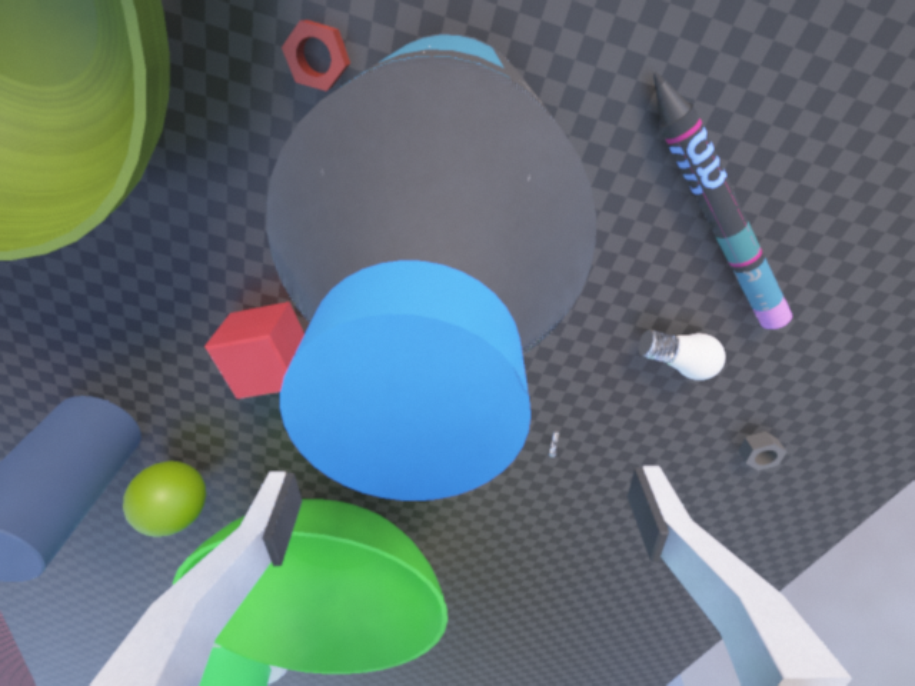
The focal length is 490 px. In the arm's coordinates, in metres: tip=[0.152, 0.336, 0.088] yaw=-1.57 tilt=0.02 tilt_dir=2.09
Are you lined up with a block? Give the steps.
Block: pixel (256, 349)
Going straight down, the gripper lands at: (465, 292)
Gap right in the picture ≈ -0.093 m
Gap up in the picture ≈ -0.013 m
Picture right, in the arm's axes = (cos(yaw), sin(yaw)) = (cos(-1.57), sin(-1.57)) = (0.001, -1.000)
Picture up, in the arm's axes = (-sin(yaw), cos(yaw)) = (1.000, 0.001)
Move = gap right · picture right + gap up · picture up = -0.093 · (0.001, -1.000) + (-0.013) · (1.000, 0.001) = (-0.013, 0.093) m
New position = tip + move = (0.152, 0.336) + (-0.013, 0.093) = (0.139, 0.429) m
Length of the move = √((-0.013)² + 0.093²) = 0.094 m
Lined up (within 0.02 m)? 0.094 ≥ 0.02, so no
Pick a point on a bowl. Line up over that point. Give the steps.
Bowl: pixel (336, 596)
Going straight down, the gripper lands at: (465, 292)
Gap right in the picture ≈ -0.099 m
Gap up in the picture ≈ -0.252 m
Picture right, in the arm's axes = (cos(yaw), sin(yaw)) = (cos(-1.57), sin(-1.57)) = (0.001, -1.000)
Picture up, in the arm's axes = (-sin(yaw), cos(yaw)) = (1.000, 0.001)
Move = gap right · picture right + gap up · picture up = -0.099 · (0.001, -1.000) + (-0.252) · (1.000, 0.001) = (-0.252, 0.099) m
New position = tip + move = (0.152, 0.336) + (-0.252, 0.099) = (-0.100, 0.435) m
Length of the move = √((-0.252)² + 0.099²) = 0.271 m
Already lined up (within 0.02 m)? 0.271 ≥ 0.02, so no
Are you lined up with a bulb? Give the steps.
Bulb: pixel (684, 353)
Going straight down, the gripper lands at: (465, 292)
Gap right in the picture ≈ 0.103 m
Gap up in the picture ≈ -0.027 m
Picture right, in the arm's axes = (cos(yaw), sin(yaw)) = (cos(-1.57), sin(-1.57)) = (0.001, -1.000)
Picture up, in the arm's axes = (-sin(yaw), cos(yaw)) = (1.000, 0.001)
Move = gap right · picture right + gap up · picture up = 0.103 · (0.001, -1.000) + (-0.027) · (1.000, 0.001) = (-0.027, -0.103) m
New position = tip + move = (0.152, 0.336) + (-0.027, -0.103) = (0.125, 0.233) m
Length of the move = √((-0.027)² + (-0.103)²) = 0.106 m
Lined up (within 0.02 m)? 0.106 ≥ 0.02, so no
